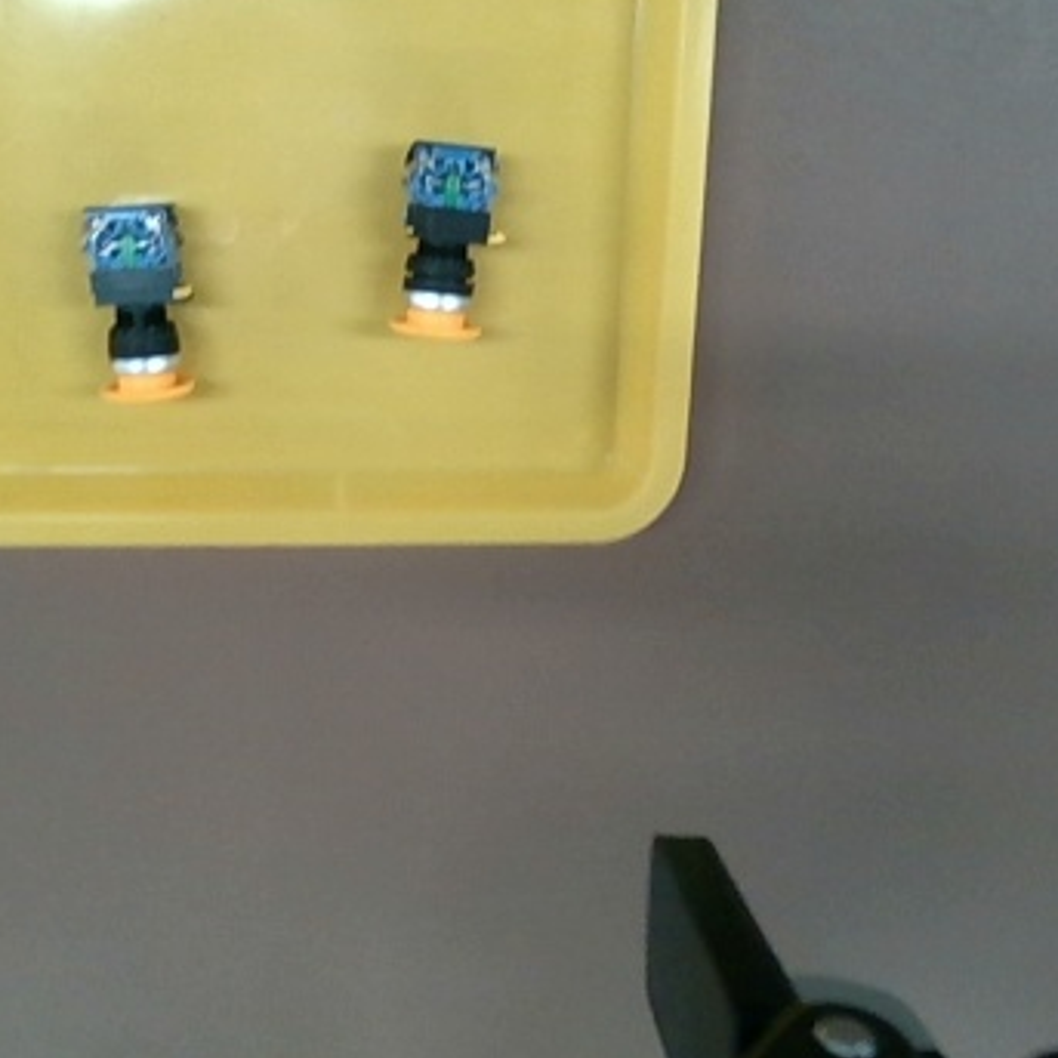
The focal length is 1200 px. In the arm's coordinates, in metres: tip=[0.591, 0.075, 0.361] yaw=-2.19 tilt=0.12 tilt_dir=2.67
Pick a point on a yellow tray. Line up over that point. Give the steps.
Yellow tray: at (235, 50)
Where the gripper would land: (341, 371)
Gap right in the image ≈ -0.040 m
Gap up in the image ≈ 0.135 m
Image right, in the arm's axes = (cos(yaw), sin(yaw)) = (cos(-2.19), sin(-2.19)) = (-0.580, -0.814)
Image up, in the arm's axes = (-sin(yaw), cos(yaw)) = (0.814, -0.580)
Move = gap right × image right + gap up × image up = -0.040 × (-0.580, -0.814) + 0.135 × (0.814, -0.580) = (0.133, -0.046) m
New position = tip + move = (0.591, 0.075) + (0.133, -0.046) = (0.724, 0.029) m
Distance to move = √(0.133² + (-0.046)²) = 0.141 m
Lined up before moving (within 0.02 m)? 0.141 ≥ 0.02, so no
